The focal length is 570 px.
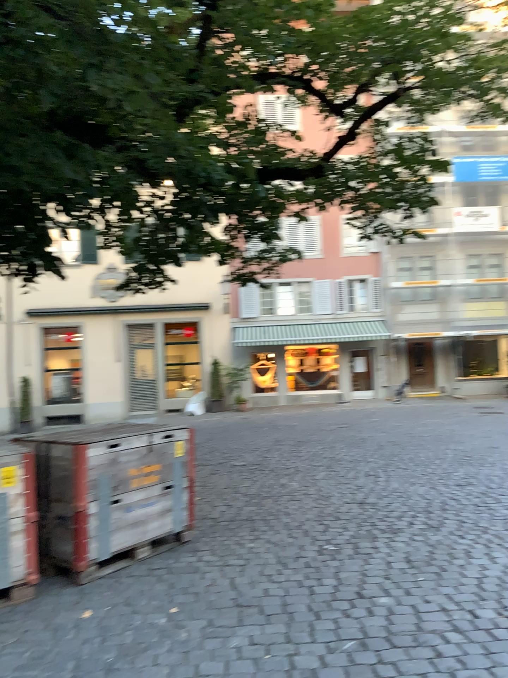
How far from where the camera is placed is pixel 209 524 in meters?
4.94

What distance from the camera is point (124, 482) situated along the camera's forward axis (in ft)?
13.6

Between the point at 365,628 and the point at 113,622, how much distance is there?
1399mm

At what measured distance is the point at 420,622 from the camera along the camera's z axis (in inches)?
122

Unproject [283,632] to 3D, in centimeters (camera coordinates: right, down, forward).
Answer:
(16, 161, 301)

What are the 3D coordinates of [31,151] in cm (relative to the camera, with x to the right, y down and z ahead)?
(-156, -128, 400)

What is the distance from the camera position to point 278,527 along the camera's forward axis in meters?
4.82

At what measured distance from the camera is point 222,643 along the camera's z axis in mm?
2922

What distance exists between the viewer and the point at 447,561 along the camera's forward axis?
3.96 meters

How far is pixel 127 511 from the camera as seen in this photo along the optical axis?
417 centimetres

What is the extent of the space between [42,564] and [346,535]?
2.32 m

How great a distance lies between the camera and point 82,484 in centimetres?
393

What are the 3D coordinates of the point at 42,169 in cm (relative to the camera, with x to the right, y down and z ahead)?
(-160, -123, 428)

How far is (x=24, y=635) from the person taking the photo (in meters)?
3.07
